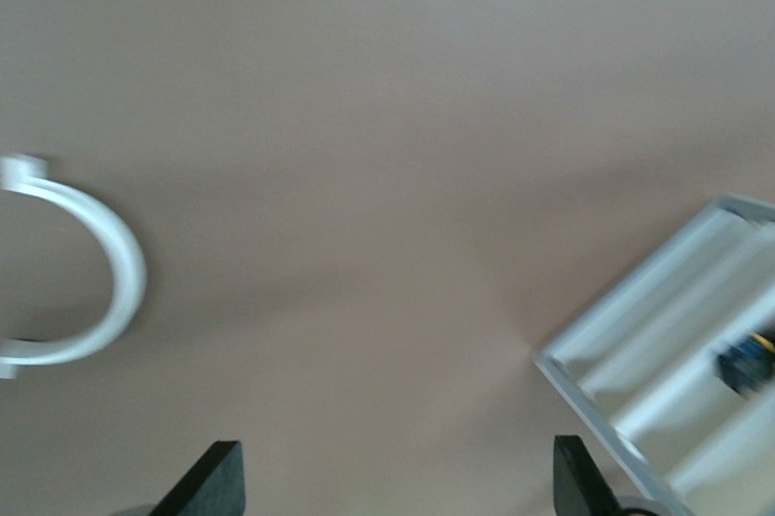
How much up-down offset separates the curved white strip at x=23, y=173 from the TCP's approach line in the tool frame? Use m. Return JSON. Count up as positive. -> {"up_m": 0.101}
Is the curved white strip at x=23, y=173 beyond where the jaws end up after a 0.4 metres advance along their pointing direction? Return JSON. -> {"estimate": false}
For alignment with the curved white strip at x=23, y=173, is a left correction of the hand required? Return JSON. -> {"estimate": true}
